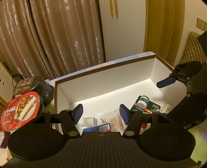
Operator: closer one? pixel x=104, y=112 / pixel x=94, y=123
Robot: pixel x=94, y=123
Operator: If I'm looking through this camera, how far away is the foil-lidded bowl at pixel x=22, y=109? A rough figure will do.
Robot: approximately 21 centimeters
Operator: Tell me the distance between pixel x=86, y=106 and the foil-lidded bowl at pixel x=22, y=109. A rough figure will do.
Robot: approximately 22 centimeters
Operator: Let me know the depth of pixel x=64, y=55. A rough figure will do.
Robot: approximately 123 centimeters
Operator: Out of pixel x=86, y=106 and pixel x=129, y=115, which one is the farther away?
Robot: pixel x=86, y=106
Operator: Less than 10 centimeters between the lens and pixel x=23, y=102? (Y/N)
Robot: N
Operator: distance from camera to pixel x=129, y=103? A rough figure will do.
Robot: approximately 31 centimeters
